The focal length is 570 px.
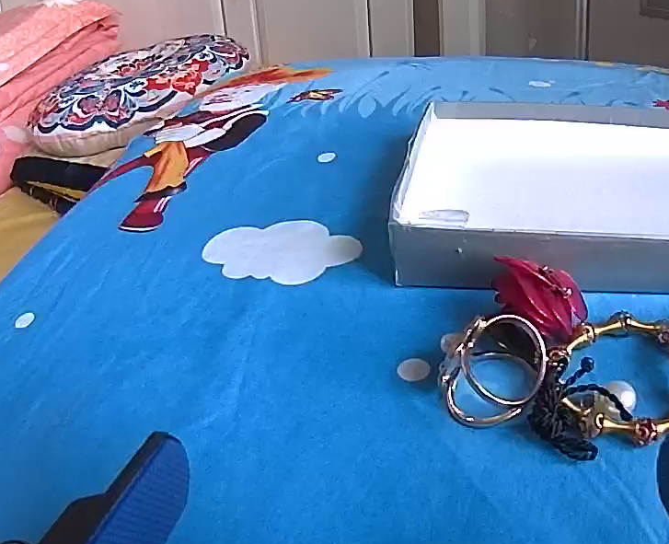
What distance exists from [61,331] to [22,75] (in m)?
0.944

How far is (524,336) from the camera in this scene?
0.671 feet

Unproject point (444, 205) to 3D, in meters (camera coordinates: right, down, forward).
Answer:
(0.061, -0.037, 0.313)

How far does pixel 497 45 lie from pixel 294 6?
38.4 centimetres

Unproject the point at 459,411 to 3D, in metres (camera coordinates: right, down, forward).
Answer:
(0.044, 0.050, 0.194)

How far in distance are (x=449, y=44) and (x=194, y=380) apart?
0.815 m

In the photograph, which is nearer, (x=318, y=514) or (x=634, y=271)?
(x=318, y=514)

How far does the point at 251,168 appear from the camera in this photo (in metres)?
0.401

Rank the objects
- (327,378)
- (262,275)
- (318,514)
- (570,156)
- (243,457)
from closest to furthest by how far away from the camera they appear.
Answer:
(318,514)
(243,457)
(327,378)
(262,275)
(570,156)

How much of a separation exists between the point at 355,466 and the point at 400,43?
89.3 centimetres

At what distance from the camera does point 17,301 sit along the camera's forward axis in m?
0.302

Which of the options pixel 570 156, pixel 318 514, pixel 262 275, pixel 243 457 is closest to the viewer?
pixel 318 514

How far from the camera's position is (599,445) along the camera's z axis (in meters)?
0.173

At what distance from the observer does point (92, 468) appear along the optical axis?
19.7cm

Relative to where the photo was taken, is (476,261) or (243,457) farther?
(476,261)

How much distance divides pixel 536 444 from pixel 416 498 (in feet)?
0.150

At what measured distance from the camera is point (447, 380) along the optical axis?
0.653ft

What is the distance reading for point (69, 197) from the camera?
755mm

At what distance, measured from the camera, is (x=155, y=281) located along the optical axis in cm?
29.7

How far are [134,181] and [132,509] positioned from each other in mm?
364

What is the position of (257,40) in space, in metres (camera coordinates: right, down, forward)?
(-0.164, -0.454, 1.057)

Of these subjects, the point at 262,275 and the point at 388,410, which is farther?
the point at 262,275

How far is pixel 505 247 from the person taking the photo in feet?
0.771
